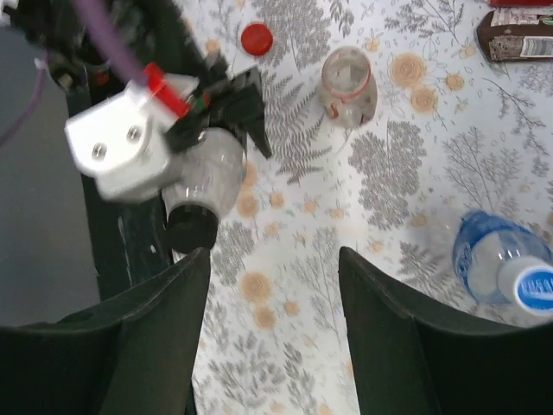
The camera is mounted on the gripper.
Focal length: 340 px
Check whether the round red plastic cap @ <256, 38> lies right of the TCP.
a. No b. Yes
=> a. No
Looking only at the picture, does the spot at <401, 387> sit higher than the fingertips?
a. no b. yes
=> a. no
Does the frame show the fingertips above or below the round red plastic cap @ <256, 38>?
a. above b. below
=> b. below
